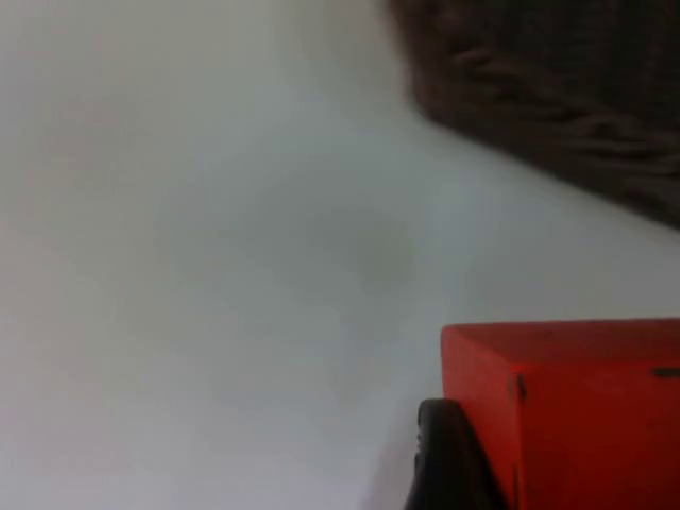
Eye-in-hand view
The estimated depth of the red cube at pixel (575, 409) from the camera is 8 cm.
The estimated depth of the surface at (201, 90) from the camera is 22 cm.
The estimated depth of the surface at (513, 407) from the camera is 8 cm.
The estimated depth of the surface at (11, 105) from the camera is 20 cm.
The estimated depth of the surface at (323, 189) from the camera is 23 cm.
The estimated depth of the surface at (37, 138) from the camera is 20 cm.
